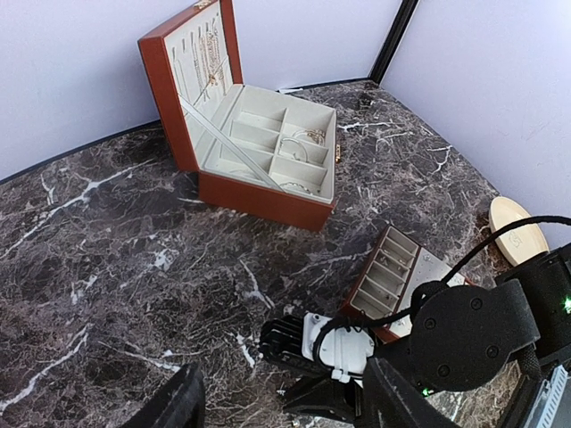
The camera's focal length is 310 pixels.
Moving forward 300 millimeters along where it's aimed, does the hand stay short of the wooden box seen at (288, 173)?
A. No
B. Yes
B. Yes
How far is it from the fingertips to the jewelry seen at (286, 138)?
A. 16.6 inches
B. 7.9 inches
A. 16.6 inches
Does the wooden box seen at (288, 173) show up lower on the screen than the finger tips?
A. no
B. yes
A. no
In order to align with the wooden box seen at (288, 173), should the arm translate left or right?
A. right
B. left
A. right
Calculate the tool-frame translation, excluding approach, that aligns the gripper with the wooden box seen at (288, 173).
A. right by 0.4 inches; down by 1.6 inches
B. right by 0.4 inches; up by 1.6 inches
A. right by 0.4 inches; down by 1.6 inches
